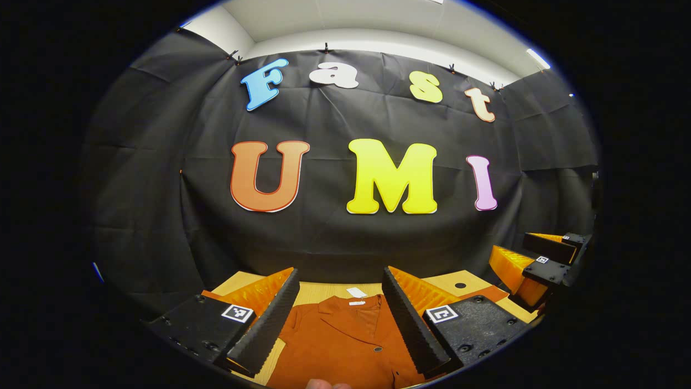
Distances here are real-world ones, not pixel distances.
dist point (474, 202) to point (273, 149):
87.9 cm
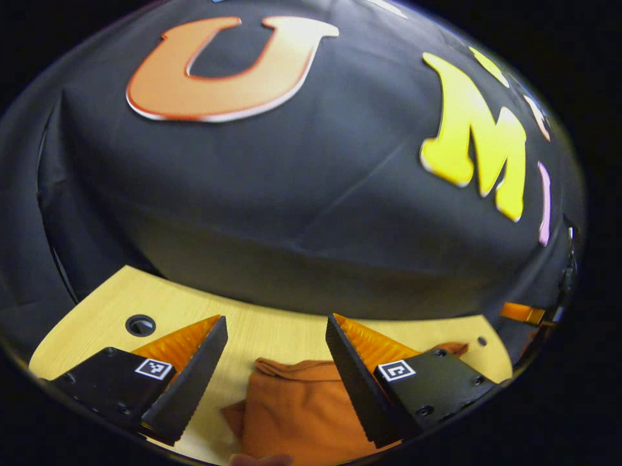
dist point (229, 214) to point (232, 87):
20.6 cm
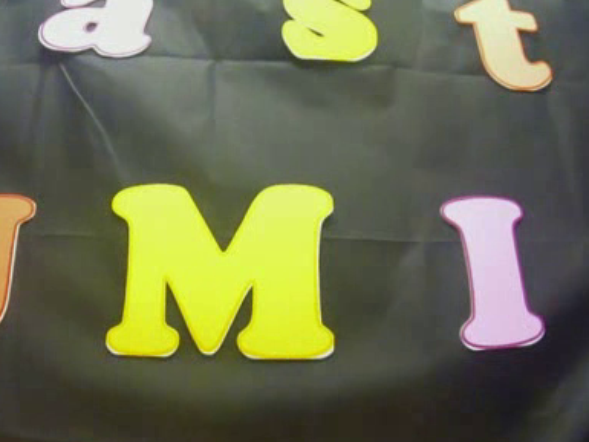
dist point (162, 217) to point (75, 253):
15.9 cm
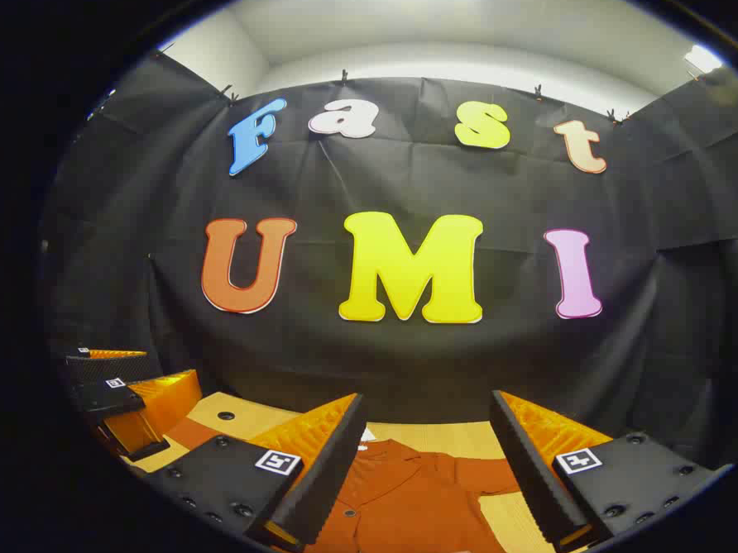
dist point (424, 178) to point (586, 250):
54.6 cm
